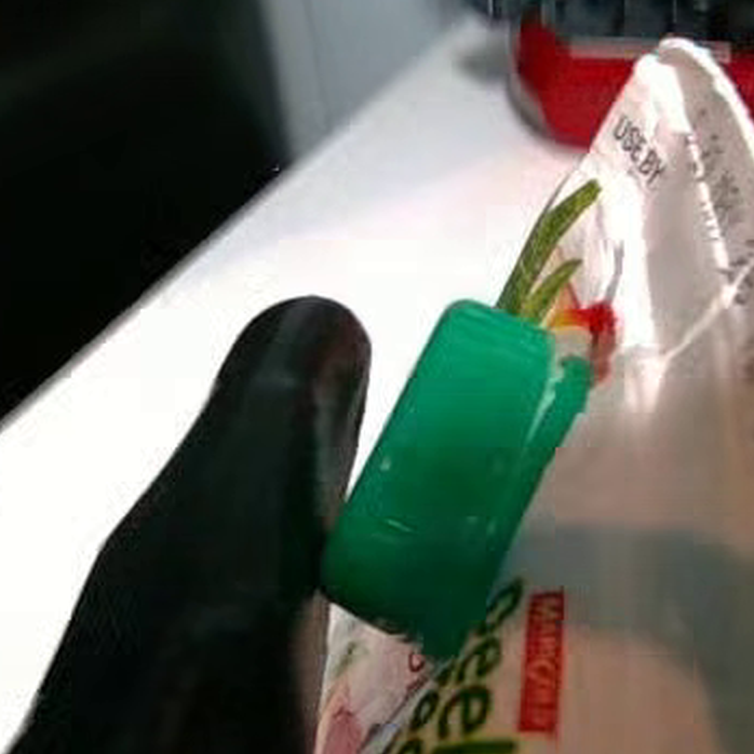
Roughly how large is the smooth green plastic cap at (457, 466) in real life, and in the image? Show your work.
True size: about 3.2 cm
Opposite edges: (380, 628), (527, 320)
Size in the image = sqrt((527 - 380)^2 + (628 - 320)^2) = 341 px
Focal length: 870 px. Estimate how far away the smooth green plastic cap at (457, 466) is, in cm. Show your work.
Depth = focal length * true size / size in the image = 870 * 3.2 / 341 = 8.2 cm
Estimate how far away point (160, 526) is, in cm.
6.6
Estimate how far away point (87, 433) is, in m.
0.234
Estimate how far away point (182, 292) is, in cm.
30.0
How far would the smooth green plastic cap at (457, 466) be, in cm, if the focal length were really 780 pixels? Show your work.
Depth = focal length * true size / size in the image = 780 * 3.2 / 341 = 7.3 cm
